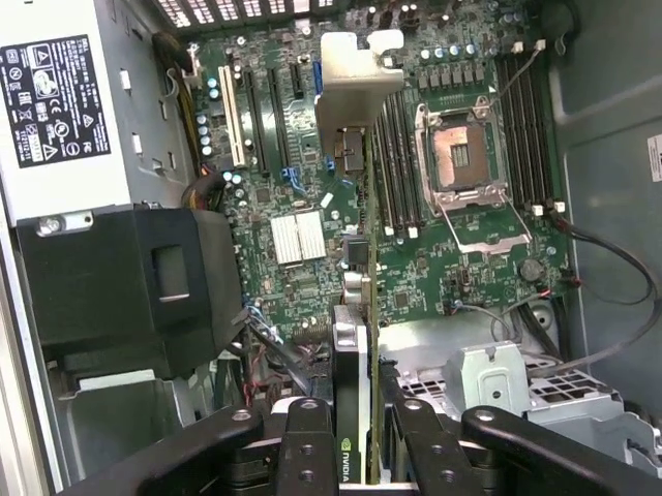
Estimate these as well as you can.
the gpu near (357, 340) or the motherboard near (300, 289) nearer to camera
Answer: the gpu
State how much farther from the camera pixel (560, 59) is than pixel (52, 183). [centimetres] Roughly is fine.
Answer: about 14 cm
What's nearer the camera in this picture, pixel (423, 317) or pixel (349, 465)?
Answer: pixel (349, 465)
Range to pixel (575, 280) in centimetres? Roughly is fine.
Answer: about 36 cm
How far does the camera sit from pixel (267, 165) in centimetres? Roughly is fine.
Answer: about 36 cm
Depth reading at pixel (297, 351) in centimetres? Roughly is fine.
Answer: about 37 cm
Estimate the real-world distance between the gpu near (357, 340) and the motherboard near (300, 289). [centimetres] Roughly is fine.
Answer: about 24 cm
